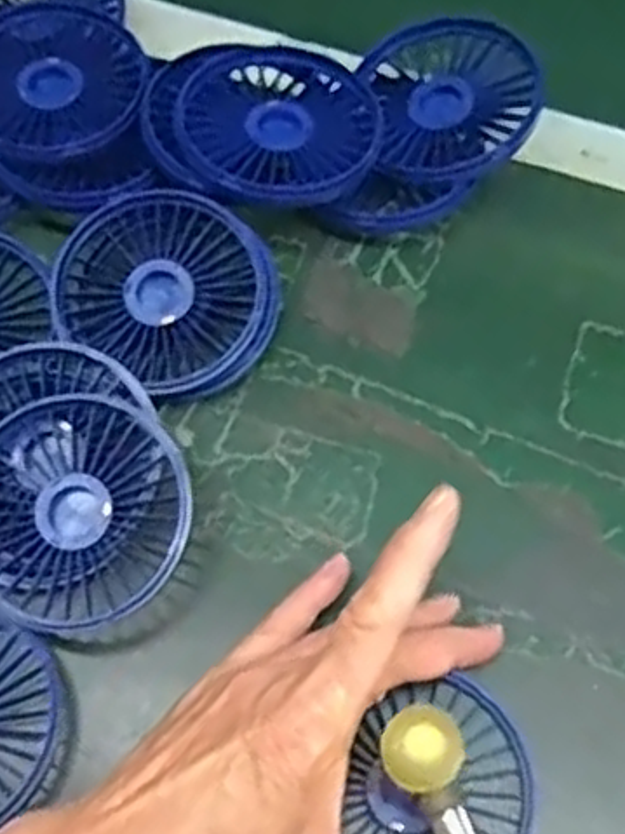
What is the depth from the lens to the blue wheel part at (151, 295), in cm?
44.9
